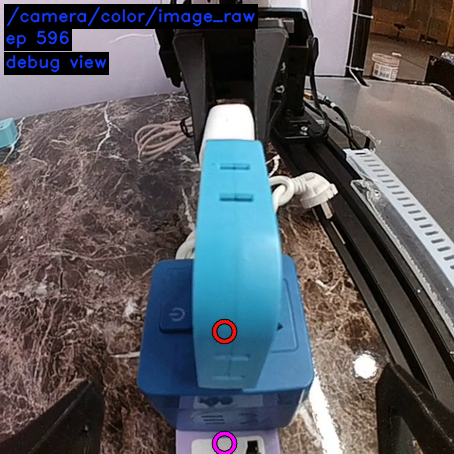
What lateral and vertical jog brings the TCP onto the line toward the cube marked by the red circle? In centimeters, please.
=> 0 centimeters left, 4 centimeters up
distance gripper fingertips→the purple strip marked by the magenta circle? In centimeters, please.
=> 6 centimeters
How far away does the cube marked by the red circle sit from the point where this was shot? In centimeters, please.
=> 6 centimeters
